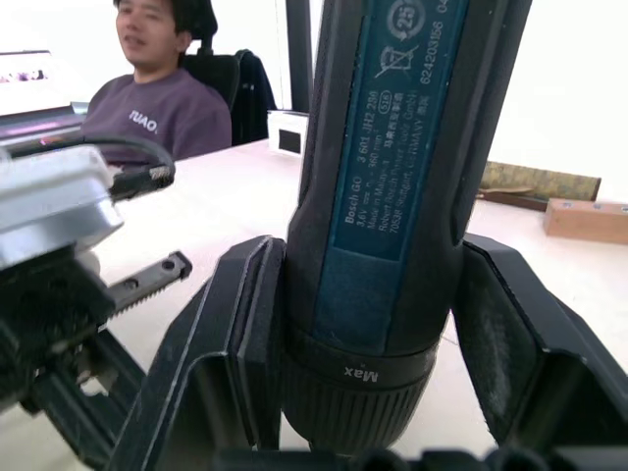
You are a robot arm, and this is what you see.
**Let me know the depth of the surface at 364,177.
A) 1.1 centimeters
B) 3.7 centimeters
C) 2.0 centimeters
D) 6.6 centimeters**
D)

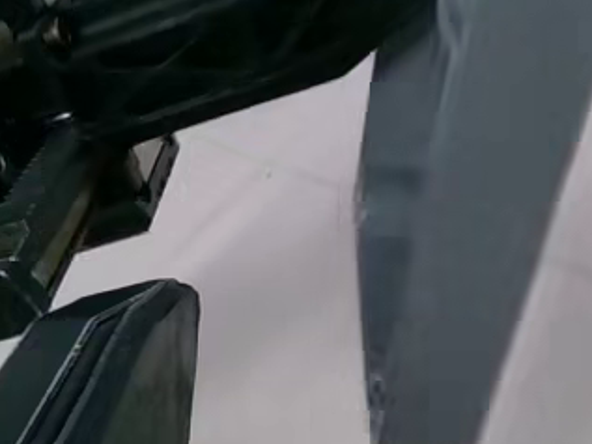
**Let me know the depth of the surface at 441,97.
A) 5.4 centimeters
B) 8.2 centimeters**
B)

